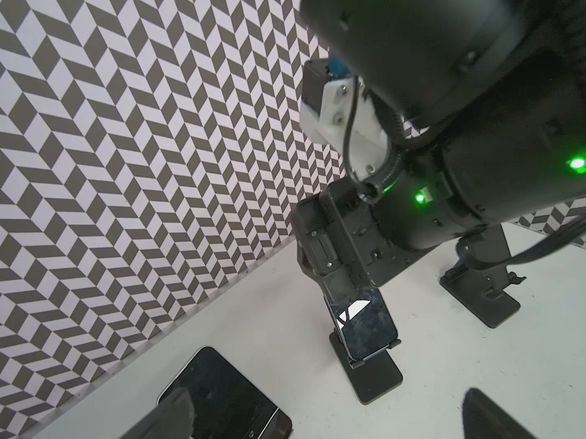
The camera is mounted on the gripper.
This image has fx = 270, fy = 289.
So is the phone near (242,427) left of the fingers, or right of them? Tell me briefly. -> Should be left.
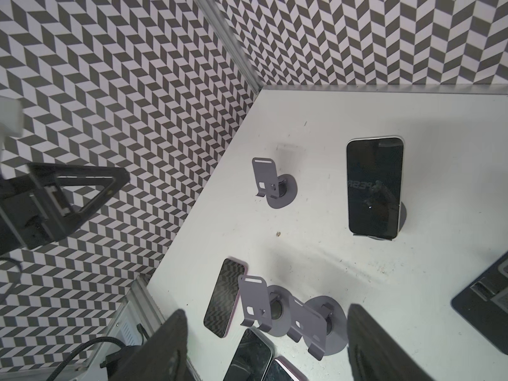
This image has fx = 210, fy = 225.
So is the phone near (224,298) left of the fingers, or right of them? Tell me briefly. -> Should be left.
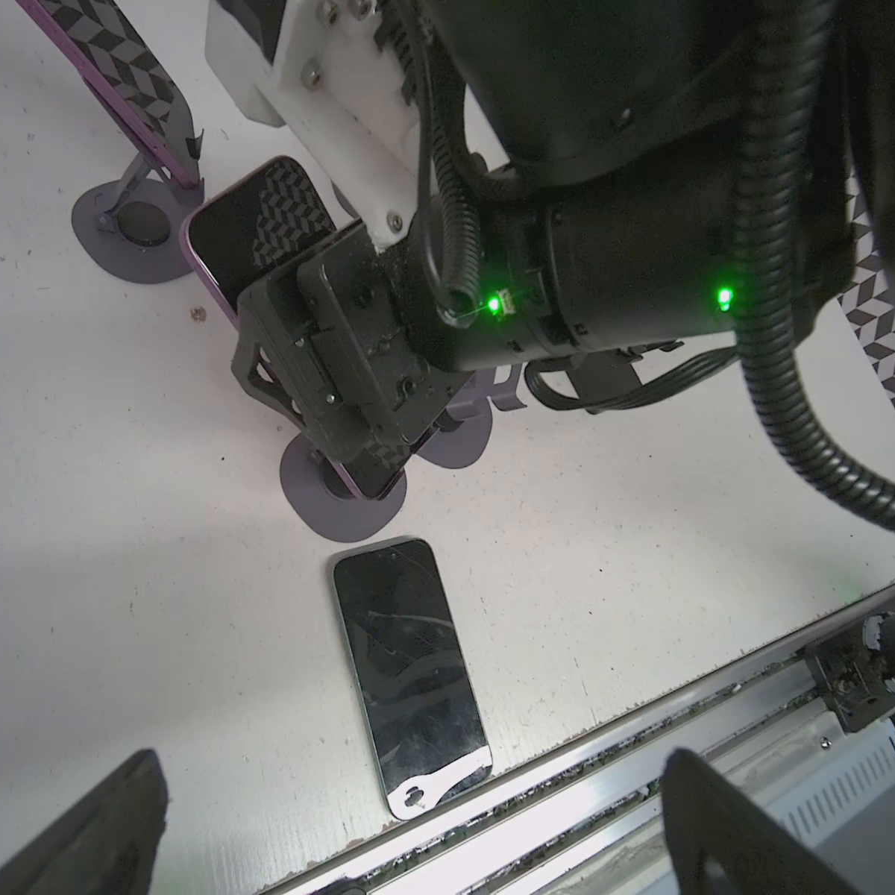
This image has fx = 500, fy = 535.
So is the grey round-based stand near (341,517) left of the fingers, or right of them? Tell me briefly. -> Should be left.
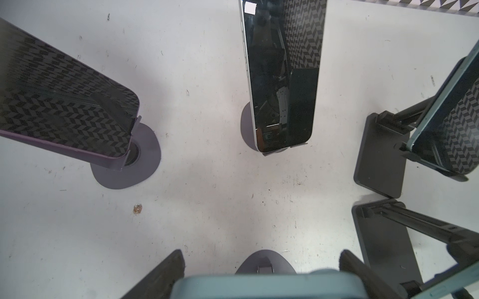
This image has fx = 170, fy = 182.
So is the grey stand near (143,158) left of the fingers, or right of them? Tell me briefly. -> Should be left.
